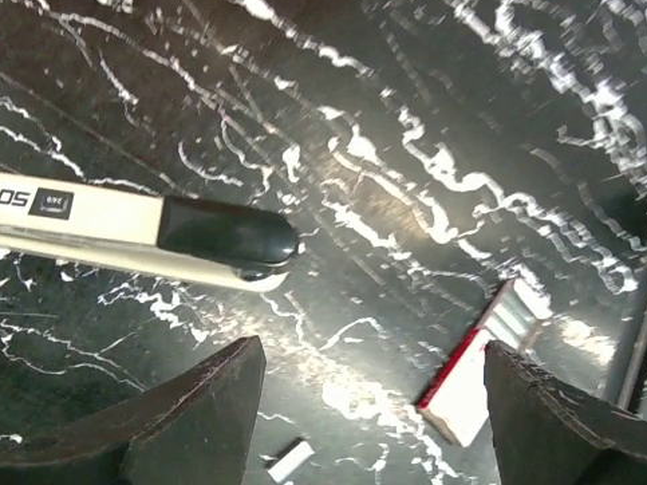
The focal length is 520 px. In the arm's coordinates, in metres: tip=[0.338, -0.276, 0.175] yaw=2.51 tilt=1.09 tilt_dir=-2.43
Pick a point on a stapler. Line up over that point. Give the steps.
Stapler: pixel (174, 237)
Spot straight below the gripper: (257, 366)
Offset right in the picture ≈ -0.051 m
Offset up in the picture ≈ 0.056 m
Picture right, in the arm's axes = (cos(yaw), sin(yaw)) = (cos(2.51), sin(2.51)) = (-0.807, 0.590)
Picture up, in the arm's axes = (-sin(yaw), cos(yaw)) = (-0.590, -0.807)
Move = offset right × picture right + offset up × picture up = -0.051 × (-0.807, 0.590) + 0.056 × (-0.590, -0.807) = (0.008, -0.075) m
Goal = tip + move = (0.338, -0.276) + (0.008, -0.075) = (0.346, -0.351) m
Distance to move = √(0.008² + (-0.075)²) = 0.075 m
Lined up before moving (within 0.02 m)? 0.075 ≥ 0.02, so no
